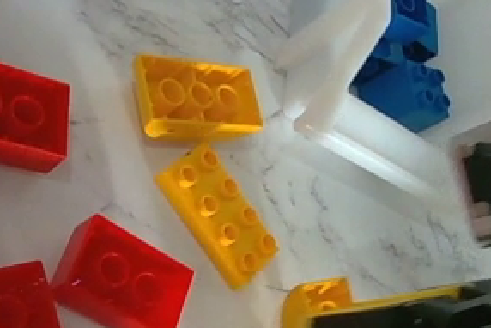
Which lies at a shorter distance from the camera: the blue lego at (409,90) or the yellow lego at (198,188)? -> The yellow lego
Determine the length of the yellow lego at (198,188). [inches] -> 2.4 inches
